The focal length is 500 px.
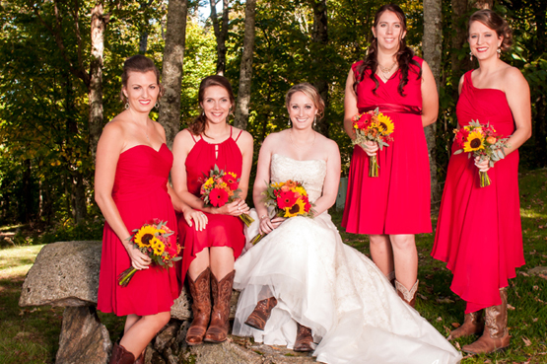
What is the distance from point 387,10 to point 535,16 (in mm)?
18063

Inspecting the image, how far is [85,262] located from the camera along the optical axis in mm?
4868

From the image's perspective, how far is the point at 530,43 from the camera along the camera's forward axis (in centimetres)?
2186

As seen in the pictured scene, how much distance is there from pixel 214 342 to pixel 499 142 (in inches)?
111

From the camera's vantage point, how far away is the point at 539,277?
249 inches

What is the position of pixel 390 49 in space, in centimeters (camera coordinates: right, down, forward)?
(105, -118, 450)

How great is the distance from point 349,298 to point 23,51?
15441 millimetres

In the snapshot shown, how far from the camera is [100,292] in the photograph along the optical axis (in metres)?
4.13

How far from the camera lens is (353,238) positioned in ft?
38.6

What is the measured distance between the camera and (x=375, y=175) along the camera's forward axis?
4.55 metres

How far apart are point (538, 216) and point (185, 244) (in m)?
9.90

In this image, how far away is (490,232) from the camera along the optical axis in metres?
4.24

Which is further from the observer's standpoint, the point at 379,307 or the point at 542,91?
the point at 542,91

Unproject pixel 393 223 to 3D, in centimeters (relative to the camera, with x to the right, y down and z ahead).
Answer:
(112, 38, 463)

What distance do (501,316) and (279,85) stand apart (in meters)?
13.4

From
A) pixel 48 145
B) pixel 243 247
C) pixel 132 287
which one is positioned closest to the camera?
pixel 132 287

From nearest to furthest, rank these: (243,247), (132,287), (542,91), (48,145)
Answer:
1. (132,287)
2. (243,247)
3. (542,91)
4. (48,145)

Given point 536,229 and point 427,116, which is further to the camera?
point 536,229

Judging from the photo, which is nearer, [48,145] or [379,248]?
[379,248]

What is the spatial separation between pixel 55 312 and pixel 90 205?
654 inches

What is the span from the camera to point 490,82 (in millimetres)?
4250

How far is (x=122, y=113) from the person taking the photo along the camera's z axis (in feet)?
13.4

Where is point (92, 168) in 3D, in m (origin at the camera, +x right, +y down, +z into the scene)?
(-5.94, -0.45, 16.92)
